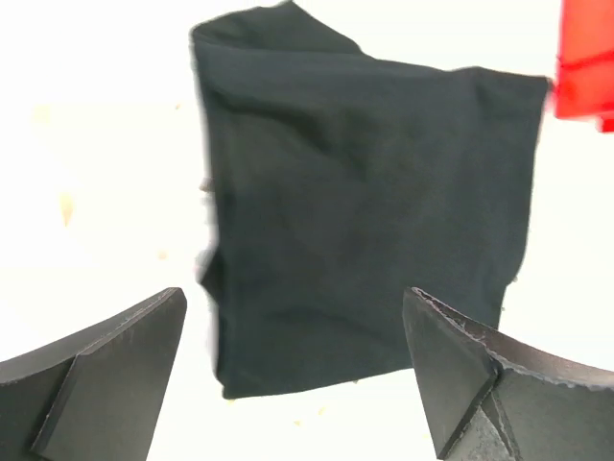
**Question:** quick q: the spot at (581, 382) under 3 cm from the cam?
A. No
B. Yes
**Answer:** A

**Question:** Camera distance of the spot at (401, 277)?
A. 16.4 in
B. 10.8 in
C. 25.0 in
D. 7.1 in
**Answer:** B

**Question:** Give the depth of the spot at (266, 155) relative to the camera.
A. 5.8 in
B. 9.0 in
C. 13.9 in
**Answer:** B

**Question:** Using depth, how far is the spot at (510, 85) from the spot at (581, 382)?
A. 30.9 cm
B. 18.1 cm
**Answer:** A

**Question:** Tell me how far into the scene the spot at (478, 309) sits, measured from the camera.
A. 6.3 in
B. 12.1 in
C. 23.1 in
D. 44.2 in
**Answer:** B

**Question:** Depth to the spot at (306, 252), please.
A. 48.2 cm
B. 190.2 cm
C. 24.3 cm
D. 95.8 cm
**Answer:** C

